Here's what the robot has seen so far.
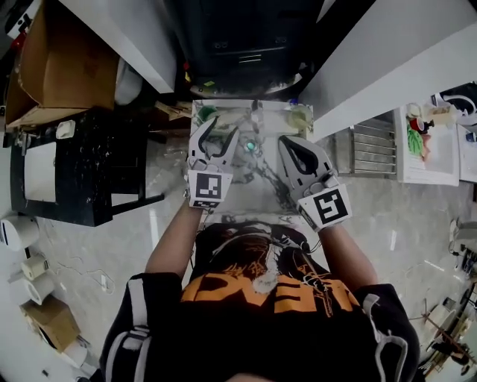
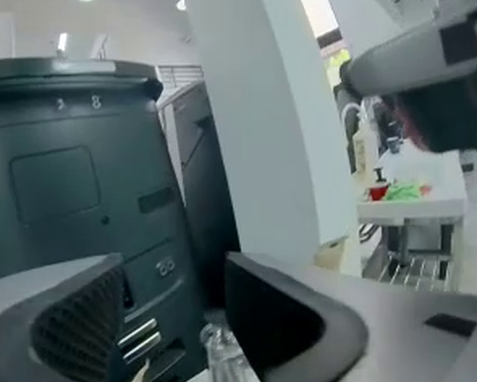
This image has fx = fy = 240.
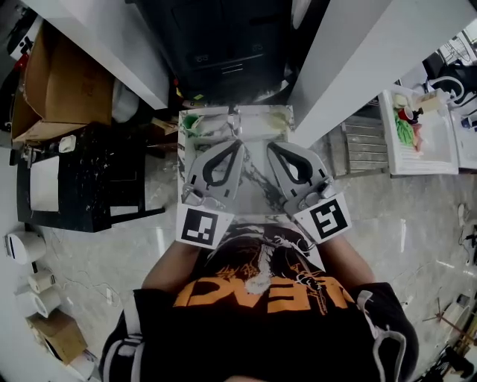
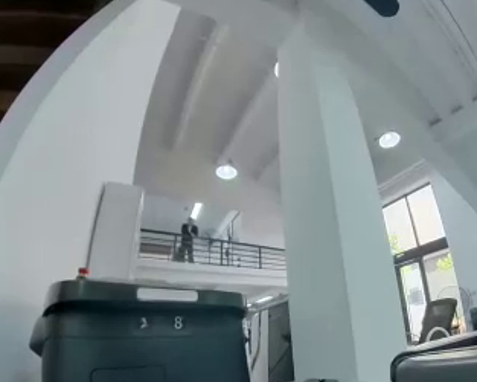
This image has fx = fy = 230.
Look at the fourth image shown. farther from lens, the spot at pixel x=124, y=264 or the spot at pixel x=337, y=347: The spot at pixel x=124, y=264
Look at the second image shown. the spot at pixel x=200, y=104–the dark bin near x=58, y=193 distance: 58.3cm
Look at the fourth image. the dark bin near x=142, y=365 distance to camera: 41.6cm
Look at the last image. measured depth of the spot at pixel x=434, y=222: 387.1cm
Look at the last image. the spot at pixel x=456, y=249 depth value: 335.7cm
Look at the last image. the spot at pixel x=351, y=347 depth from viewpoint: 33.1cm
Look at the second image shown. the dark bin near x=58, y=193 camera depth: 37.4cm
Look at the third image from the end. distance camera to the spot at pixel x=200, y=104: 81.7cm
